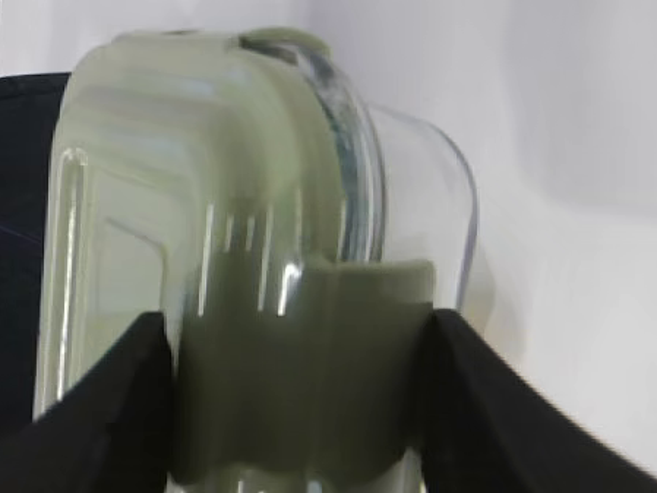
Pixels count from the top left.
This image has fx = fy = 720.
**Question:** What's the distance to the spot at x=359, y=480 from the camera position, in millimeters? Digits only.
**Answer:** 103

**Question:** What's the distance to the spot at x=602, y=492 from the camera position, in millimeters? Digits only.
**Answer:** 72

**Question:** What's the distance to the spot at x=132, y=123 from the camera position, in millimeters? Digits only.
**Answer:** 126

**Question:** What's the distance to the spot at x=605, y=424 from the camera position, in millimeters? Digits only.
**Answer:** 247

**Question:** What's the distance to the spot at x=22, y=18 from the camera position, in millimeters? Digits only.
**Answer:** 755

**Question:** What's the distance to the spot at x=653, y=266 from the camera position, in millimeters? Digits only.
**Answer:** 232

